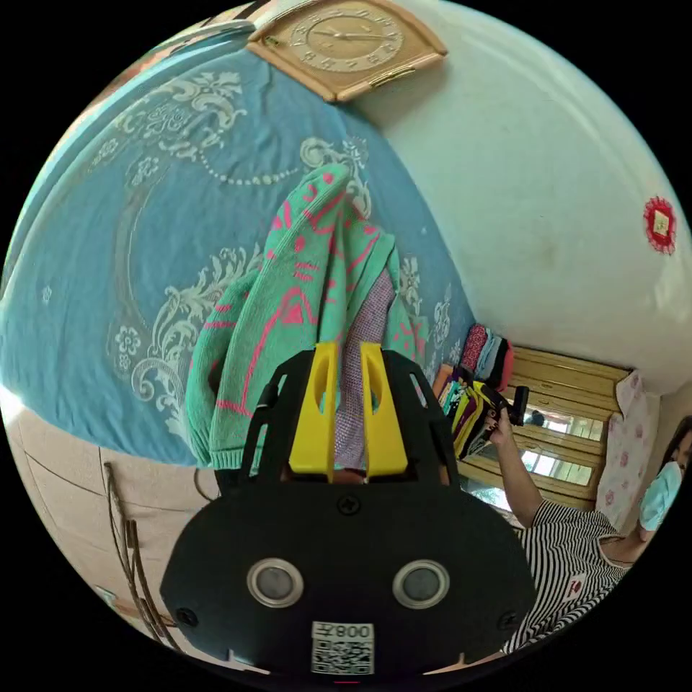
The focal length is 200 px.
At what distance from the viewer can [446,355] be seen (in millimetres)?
1103

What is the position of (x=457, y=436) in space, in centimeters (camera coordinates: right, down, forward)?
(51.3, 40.0, 83.6)

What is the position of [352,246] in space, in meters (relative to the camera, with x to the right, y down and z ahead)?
(0.008, -0.241, 0.428)

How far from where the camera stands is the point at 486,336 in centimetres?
130.4

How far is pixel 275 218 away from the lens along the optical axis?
0.310m

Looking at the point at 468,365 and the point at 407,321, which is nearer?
the point at 407,321

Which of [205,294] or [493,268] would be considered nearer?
[205,294]

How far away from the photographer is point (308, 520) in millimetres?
43

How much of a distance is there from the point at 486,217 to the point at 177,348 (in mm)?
1058

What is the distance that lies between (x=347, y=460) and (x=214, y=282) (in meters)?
0.499

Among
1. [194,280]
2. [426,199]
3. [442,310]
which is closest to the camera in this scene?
[194,280]

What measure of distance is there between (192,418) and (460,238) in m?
1.147

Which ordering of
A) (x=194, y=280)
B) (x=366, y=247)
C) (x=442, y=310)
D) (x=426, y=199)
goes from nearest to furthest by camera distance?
(x=194, y=280), (x=366, y=247), (x=426, y=199), (x=442, y=310)

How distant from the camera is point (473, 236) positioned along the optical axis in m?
0.742

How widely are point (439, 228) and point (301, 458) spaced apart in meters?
1.046

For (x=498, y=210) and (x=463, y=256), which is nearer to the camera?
(x=498, y=210)

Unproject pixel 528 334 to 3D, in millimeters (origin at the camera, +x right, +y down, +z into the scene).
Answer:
(1521, -153, 1312)

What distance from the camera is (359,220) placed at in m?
0.420

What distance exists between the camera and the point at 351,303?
0.473m

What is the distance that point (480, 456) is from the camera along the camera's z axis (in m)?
1.532

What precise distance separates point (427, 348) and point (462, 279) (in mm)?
601

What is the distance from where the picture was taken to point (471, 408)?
85.2cm

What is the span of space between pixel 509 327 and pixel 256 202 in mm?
1857
